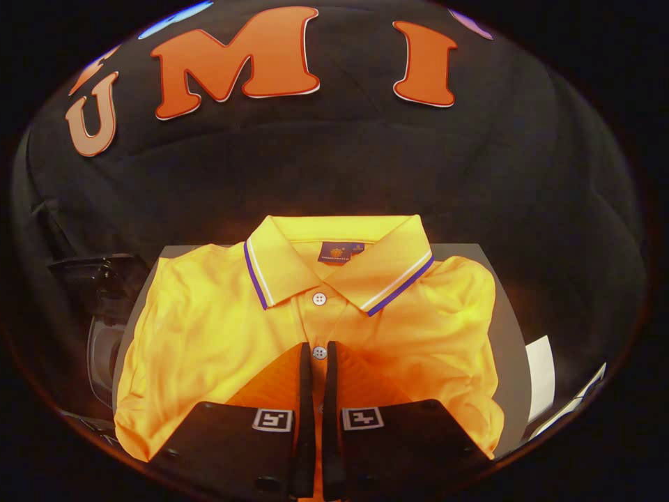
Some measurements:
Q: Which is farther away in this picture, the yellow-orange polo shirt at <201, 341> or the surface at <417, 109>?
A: surface at <417, 109>
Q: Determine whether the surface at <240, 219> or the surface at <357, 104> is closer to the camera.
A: surface at <357, 104>
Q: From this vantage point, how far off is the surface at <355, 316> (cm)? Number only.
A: 15.7
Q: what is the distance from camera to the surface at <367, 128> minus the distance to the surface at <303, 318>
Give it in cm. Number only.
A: 27.5
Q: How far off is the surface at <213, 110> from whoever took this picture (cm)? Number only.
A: 35.1
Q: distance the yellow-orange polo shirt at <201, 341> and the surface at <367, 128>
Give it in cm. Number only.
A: 51.8
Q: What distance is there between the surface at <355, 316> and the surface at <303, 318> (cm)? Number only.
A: 3.7
